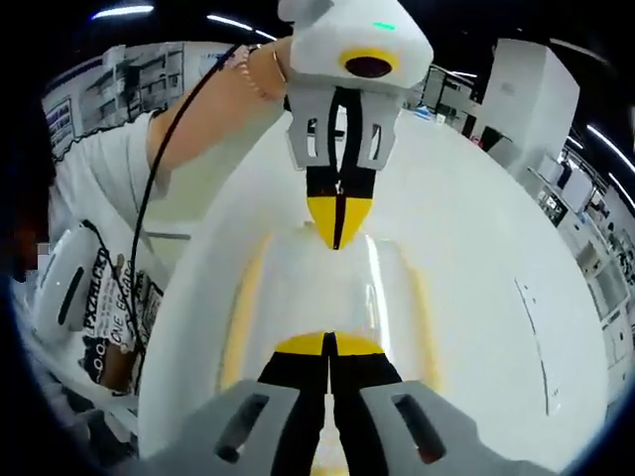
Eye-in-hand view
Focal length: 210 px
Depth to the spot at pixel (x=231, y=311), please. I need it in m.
roughly 0.204 m
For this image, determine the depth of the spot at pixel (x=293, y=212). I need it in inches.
roughly 12.8 in
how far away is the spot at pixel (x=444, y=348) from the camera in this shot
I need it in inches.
roughly 7.7 in
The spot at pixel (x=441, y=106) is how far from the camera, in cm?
roughly 388.6 cm
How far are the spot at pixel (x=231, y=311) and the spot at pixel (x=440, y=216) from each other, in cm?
roughly 39.0 cm
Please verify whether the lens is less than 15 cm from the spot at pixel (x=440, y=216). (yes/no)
no
